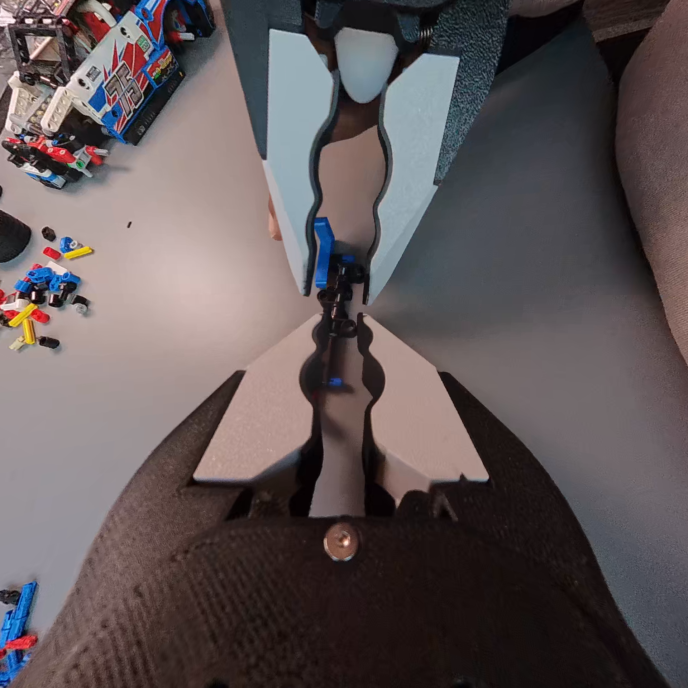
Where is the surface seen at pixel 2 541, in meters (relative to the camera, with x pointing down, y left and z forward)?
(0.121, 0.208, 0.176)

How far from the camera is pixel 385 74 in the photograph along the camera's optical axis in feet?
0.40

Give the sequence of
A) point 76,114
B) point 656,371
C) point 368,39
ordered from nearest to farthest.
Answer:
1. point 368,39
2. point 656,371
3. point 76,114

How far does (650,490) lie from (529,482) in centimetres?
11.8

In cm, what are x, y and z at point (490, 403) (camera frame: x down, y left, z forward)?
(3.1, -7.6, 15.0)

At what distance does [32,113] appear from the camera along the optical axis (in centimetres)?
25.9

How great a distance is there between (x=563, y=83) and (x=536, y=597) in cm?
30.0

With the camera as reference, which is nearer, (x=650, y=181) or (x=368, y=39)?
(x=368, y=39)

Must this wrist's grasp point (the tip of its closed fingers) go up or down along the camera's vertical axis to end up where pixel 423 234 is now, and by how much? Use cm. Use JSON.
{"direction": "up", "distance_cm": 5.7}

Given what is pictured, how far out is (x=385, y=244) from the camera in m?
0.13

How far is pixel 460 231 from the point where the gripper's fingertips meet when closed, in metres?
0.10

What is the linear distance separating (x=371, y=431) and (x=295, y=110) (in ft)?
0.41

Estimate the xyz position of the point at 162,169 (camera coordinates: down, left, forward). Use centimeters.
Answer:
(-15.5, 16.2, 25.7)

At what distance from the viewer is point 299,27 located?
102 millimetres

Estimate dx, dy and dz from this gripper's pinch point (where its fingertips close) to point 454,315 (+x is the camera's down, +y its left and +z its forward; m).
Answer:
(-0.002, -0.064, 0.015)

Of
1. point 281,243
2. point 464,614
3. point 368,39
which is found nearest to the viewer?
point 464,614

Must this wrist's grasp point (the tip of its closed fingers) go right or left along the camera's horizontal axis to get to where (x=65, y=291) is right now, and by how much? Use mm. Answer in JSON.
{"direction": "left", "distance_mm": 218}

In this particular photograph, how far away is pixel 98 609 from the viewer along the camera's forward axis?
0.04m

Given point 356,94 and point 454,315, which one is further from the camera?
point 454,315

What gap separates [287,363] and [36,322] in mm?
259

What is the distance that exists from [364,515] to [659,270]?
7.56 inches

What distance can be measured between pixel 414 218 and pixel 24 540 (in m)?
0.29

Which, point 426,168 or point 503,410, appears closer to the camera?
point 426,168

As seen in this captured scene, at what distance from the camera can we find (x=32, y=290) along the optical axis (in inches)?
9.09

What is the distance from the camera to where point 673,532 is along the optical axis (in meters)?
0.12

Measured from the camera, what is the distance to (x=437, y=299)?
6.80 inches

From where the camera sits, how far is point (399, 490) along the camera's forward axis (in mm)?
70
